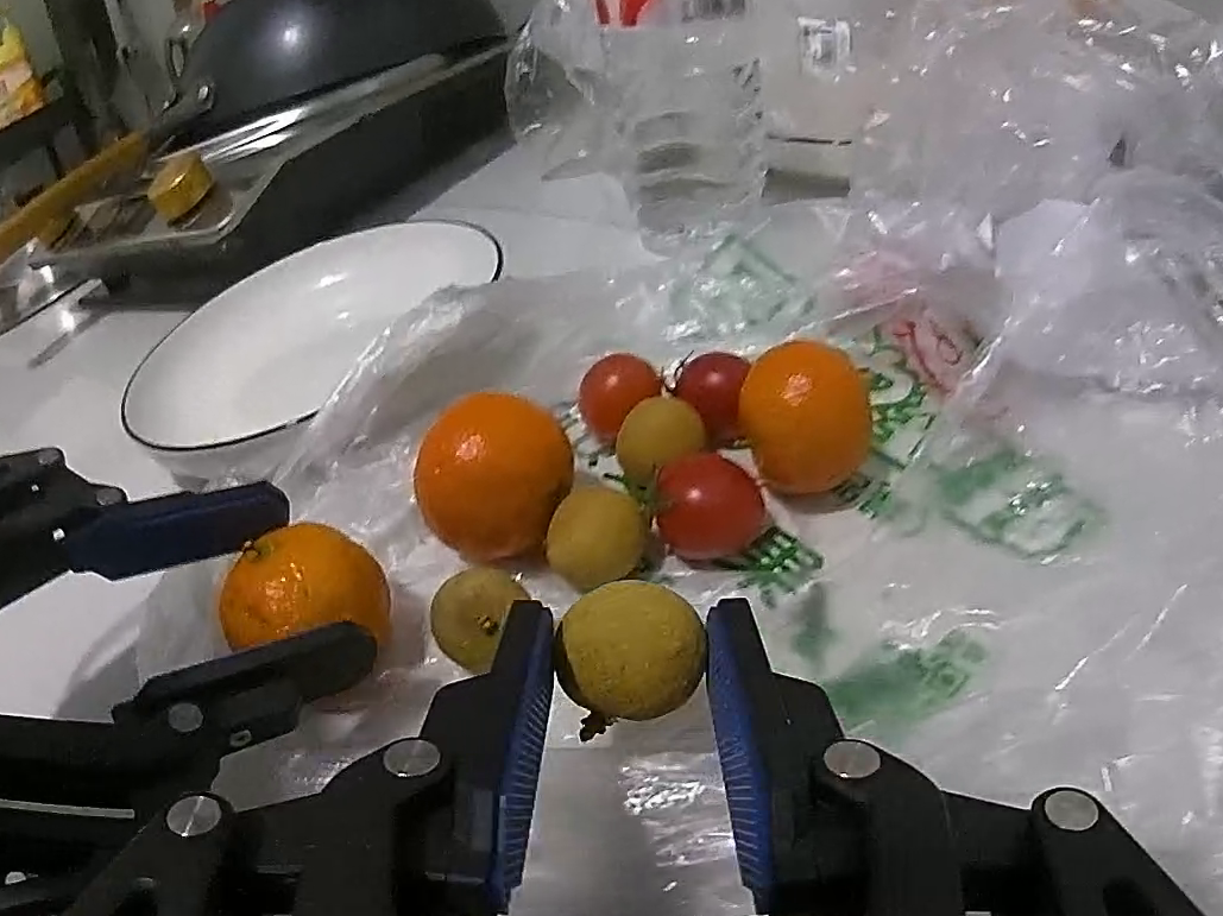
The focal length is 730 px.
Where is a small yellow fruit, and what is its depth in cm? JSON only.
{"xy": [632, 648], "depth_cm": 11.0}
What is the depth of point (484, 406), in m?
0.19
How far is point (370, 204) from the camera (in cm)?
47.2
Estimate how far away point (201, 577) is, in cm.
18.6
